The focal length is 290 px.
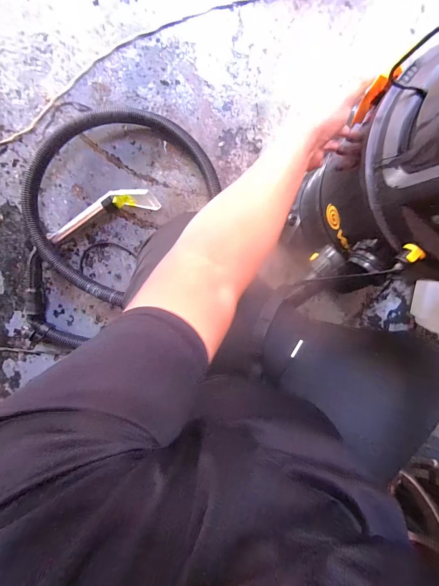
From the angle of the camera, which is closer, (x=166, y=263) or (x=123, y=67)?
(x=166, y=263)

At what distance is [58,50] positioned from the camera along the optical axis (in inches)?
31.78

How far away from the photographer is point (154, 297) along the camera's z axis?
11.41 inches

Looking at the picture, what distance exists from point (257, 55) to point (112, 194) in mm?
555

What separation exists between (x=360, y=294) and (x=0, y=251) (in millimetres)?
1090

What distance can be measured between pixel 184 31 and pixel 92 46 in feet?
0.857

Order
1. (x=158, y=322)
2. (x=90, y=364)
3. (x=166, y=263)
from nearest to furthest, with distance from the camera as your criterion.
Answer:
(x=90, y=364), (x=158, y=322), (x=166, y=263)

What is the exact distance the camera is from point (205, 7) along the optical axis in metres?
0.787

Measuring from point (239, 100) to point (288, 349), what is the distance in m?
0.720

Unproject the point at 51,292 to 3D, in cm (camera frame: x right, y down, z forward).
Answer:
(-51.1, -0.1, 86.6)

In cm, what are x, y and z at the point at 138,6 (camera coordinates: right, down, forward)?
(-22.4, -79.1, 78.8)

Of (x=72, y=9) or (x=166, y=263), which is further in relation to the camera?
(x=72, y=9)

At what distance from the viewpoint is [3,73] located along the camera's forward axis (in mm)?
818

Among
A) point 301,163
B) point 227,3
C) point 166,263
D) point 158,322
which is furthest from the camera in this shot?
point 227,3

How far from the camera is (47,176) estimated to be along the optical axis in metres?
0.831

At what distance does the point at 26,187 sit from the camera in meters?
0.809

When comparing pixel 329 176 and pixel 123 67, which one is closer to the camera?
pixel 329 176

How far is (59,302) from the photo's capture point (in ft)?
2.889

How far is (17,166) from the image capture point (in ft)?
2.760

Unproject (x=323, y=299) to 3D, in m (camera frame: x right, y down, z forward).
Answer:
(0.307, 0.020, 0.842)

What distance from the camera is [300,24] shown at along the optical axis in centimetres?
78.6

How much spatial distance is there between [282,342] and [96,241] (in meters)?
0.651

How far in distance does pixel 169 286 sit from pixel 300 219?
528 millimetres
